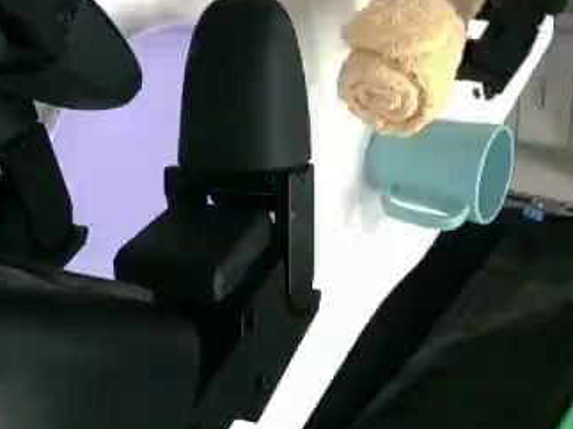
Straight-line distance, the plate seen at 126,132 to the towel seen at 412,61: 5 inches.
Along the camera's viewing axis, the plate seen at 126,132 is 13 inches out.
The segment joining the spot at 102,132 and the spot at 396,121 has a length of 6 inches.
A straight line from the spot at 405,82 to the spot at 160,73 would be 5 inches long.
The distance between the lens and the spot at 160,73 is 13 inches.
From the viewpoint of this photo, the towel seen at 412,61 is 13 inches away.
The camera depth at the spot at 405,82 is 13 inches.
